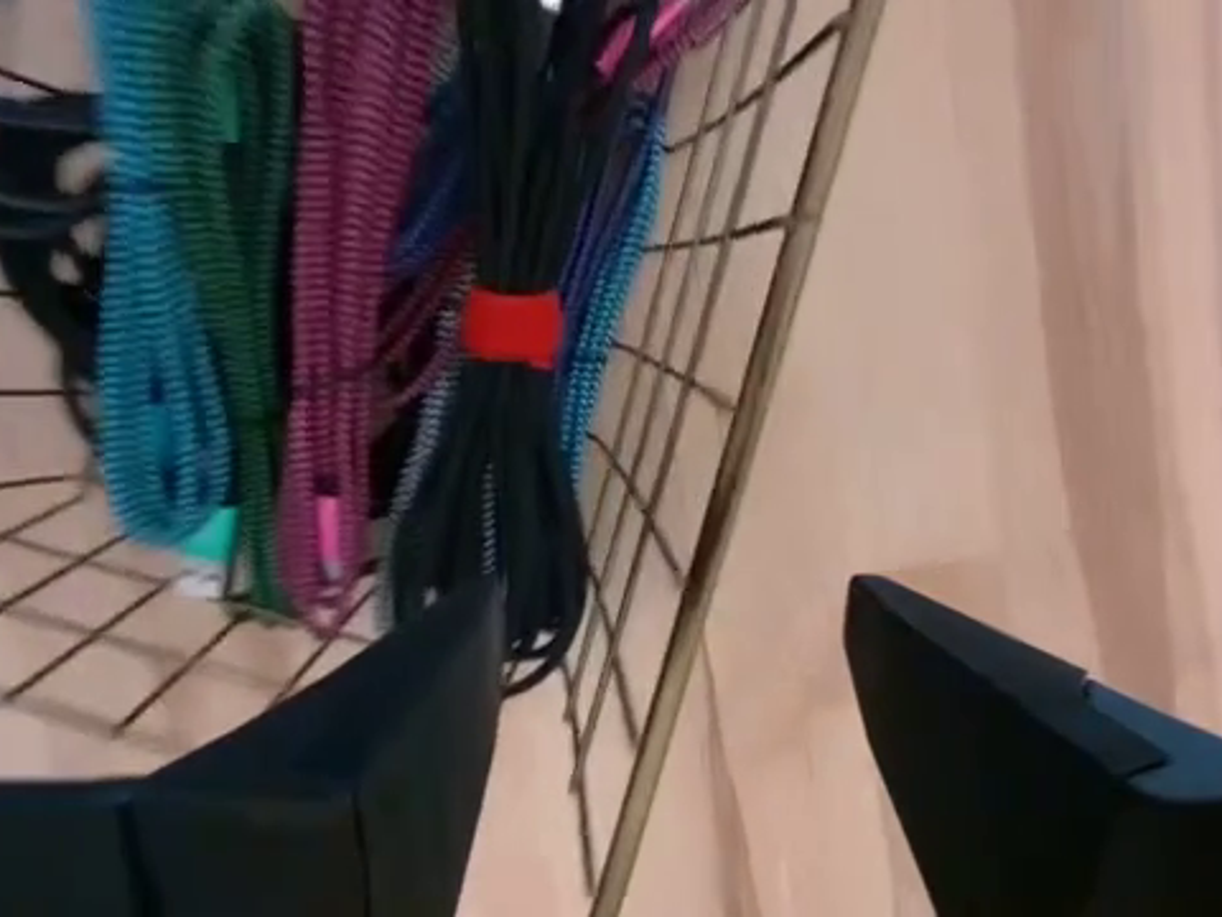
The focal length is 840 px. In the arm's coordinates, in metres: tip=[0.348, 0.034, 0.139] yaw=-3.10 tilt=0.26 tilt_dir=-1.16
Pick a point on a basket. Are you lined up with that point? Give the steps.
Basket: at (11, 658)
Where the gripper would land: (686, 473)
Error right in the picture: about -0.228 m
Error up in the picture: about -0.067 m
Picture right, in the arm's axes = (cos(yaw), sin(yaw)) = (cos(-3.10), sin(-3.10)) = (-0.999, -0.042)
Picture up, in the arm's axes = (-sin(yaw), cos(yaw)) = (0.042, -0.999)
Move = error right * picture right + error up * picture up = -0.228 * (-0.999, -0.042) + (-0.067) * (0.042, -0.999) = (0.225, 0.077) m
New position = tip + move = (0.348, 0.034) + (0.225, 0.077) = (0.573, 0.111) m
Distance to move = sqrt(0.225^2 + 0.077^2) = 0.238 m
Lined up (within 0.02 m)? 0.238 >= 0.02, so no
